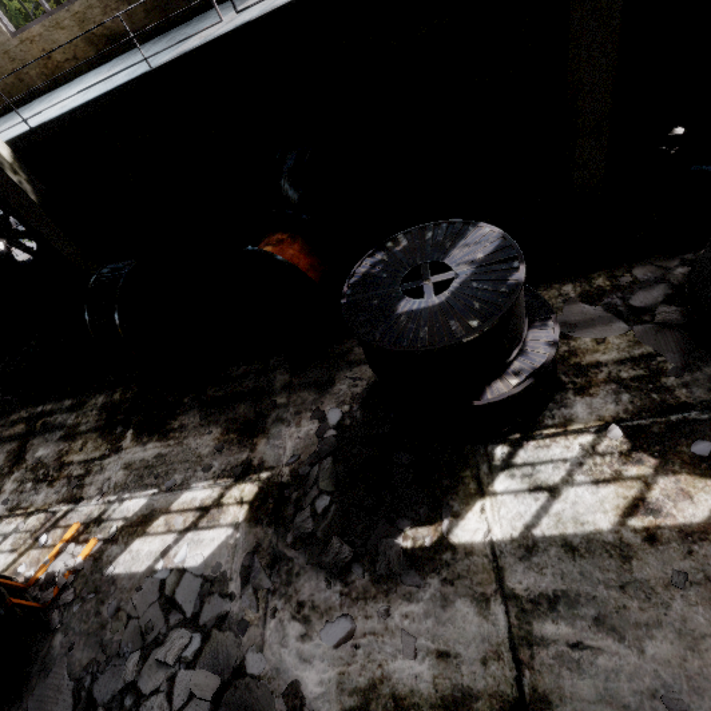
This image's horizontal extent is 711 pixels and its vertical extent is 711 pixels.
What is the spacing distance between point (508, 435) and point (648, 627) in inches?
87.4

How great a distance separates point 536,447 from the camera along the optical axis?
17.0 feet

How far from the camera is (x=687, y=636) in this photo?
373cm

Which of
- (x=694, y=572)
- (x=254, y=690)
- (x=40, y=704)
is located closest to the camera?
(x=694, y=572)

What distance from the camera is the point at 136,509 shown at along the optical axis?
6.58 metres

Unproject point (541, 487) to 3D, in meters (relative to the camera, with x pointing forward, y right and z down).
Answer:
(4.87, 2.12, 1.51)

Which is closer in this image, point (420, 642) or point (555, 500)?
point (420, 642)

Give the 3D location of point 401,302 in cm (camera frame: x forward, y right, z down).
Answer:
(490, 52, -59)

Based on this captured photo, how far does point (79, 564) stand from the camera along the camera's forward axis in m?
6.24

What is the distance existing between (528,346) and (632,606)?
2711mm

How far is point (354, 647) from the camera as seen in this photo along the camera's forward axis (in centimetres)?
447

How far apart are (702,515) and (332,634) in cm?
398

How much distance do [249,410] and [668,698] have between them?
5964 millimetres

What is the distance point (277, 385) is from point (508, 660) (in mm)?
4894

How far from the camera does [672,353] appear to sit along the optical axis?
211 inches

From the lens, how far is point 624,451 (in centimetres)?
483

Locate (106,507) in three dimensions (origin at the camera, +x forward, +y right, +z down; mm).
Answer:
(6830, -4098, 2506)

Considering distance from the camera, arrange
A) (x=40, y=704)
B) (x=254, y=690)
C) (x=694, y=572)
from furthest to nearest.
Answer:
(x=40, y=704) > (x=254, y=690) > (x=694, y=572)

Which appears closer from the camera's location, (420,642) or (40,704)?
(420,642)

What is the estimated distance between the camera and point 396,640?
439cm

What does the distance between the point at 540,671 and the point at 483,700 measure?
596mm

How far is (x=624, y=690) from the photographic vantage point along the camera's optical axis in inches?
143
